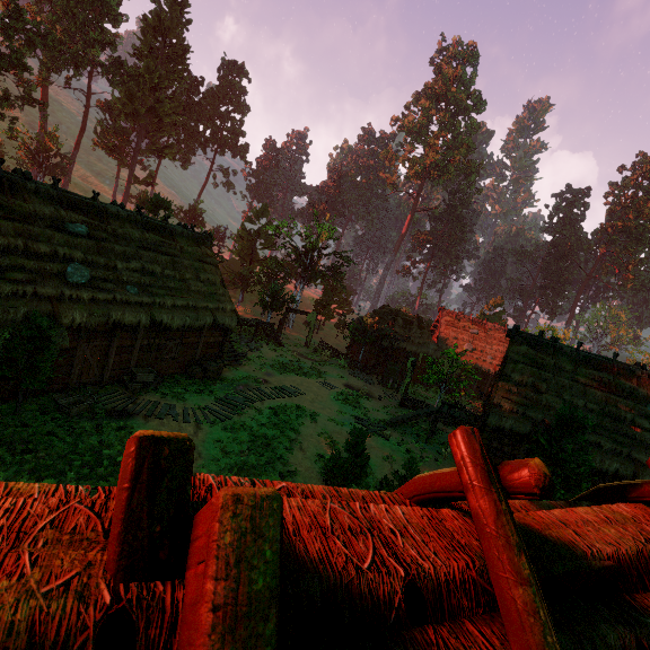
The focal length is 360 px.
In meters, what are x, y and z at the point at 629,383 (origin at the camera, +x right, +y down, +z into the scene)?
(15.52, 2.95, 18.12)

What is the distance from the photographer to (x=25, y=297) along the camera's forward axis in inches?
511

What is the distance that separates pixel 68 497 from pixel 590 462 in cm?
1880

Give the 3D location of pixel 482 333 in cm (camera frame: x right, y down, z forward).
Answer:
(1712, 89, 3883)

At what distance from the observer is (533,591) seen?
116cm

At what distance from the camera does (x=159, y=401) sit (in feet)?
55.1

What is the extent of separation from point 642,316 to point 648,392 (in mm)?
69997

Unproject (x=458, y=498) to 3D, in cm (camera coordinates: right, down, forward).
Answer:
(60, 77, 161)

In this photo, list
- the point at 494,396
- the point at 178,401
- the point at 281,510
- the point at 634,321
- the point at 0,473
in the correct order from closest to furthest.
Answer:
the point at 281,510
the point at 0,473
the point at 178,401
the point at 494,396
the point at 634,321

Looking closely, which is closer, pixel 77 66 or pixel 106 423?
pixel 106 423

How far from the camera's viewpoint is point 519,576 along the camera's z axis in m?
1.19

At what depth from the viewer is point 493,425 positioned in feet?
58.6

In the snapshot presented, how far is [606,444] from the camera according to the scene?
16.2m

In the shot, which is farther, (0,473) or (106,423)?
(106,423)

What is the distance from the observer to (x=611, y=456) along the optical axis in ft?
52.3

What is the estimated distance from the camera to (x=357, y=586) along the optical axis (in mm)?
1098

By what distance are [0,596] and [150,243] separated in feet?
68.6

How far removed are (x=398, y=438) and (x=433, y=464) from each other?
232 centimetres

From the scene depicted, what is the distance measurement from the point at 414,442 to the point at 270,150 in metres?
64.1

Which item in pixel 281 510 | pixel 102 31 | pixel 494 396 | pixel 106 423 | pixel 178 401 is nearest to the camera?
pixel 281 510

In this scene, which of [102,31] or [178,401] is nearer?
[178,401]

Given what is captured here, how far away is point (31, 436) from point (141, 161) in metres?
55.2

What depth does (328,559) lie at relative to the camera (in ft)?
3.98
